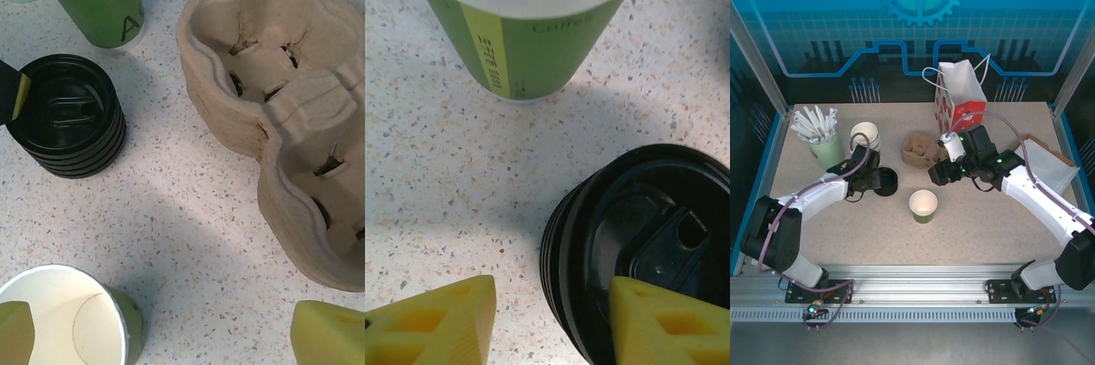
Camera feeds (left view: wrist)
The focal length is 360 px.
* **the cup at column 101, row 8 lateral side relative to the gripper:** Left.
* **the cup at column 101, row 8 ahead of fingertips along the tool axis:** 11 inches.
